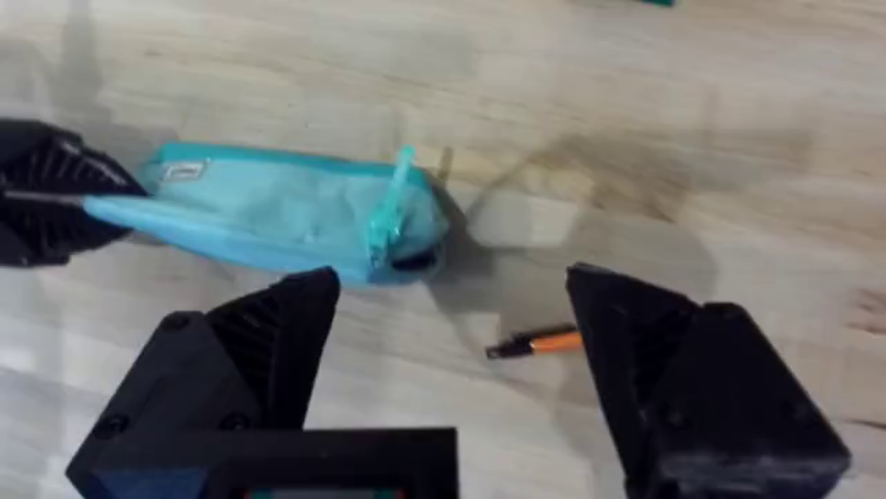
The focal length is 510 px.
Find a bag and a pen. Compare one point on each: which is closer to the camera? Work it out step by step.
Bag: pixel (263, 215), depth ≈ 29.6 cm
Pen: pixel (535, 344), depth ≈ 35.1 cm
Depths: 29.6 < 35.1
Closer to the camera: bag
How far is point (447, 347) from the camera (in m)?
0.372
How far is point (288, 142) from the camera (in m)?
0.380
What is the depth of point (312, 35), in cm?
37.1
